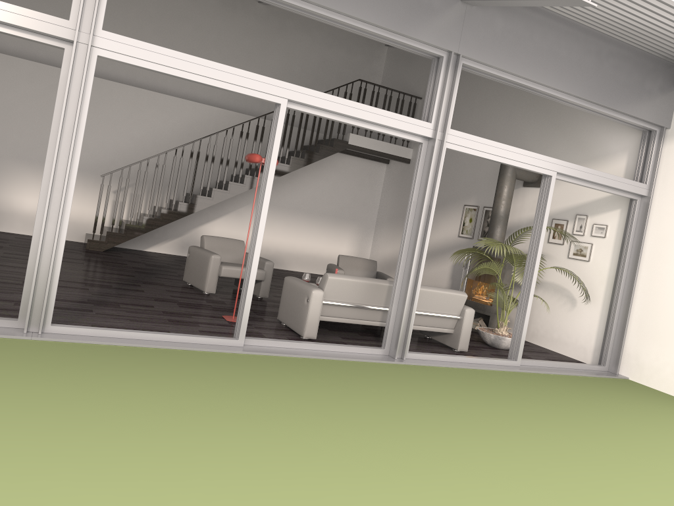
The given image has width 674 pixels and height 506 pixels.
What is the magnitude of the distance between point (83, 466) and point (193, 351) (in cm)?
219

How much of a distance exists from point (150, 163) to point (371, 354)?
704 centimetres

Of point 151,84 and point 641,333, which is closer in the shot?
point 641,333

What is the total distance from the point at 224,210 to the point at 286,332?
6051 millimetres

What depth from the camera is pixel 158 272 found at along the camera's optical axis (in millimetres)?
8744

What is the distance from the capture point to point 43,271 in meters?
4.40

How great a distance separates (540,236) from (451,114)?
69.7 inches

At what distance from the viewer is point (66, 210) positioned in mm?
4425

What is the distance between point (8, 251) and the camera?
8.13 meters

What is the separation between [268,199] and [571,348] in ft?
16.5

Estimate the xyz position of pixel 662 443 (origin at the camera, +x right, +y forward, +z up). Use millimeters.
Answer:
(2565, 4596, -1674)

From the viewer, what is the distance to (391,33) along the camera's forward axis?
5.43 metres

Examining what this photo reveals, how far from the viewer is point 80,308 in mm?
5552

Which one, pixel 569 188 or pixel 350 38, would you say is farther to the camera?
pixel 350 38

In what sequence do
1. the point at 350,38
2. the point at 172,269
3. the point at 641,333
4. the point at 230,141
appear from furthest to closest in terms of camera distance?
the point at 350,38, the point at 230,141, the point at 172,269, the point at 641,333

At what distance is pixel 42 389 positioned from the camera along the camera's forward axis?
11.0 ft

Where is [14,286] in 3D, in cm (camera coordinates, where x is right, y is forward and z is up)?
(-330, 597, -57)

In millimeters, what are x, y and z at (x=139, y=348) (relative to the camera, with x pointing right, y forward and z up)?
(-1549, 4567, -922)

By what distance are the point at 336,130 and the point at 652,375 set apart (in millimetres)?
8820

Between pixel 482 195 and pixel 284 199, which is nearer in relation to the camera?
pixel 482 195

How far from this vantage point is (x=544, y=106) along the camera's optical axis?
9.04m

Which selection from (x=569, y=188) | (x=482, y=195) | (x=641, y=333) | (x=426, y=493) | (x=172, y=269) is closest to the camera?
(x=426, y=493)

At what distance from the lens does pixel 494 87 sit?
33.4 feet
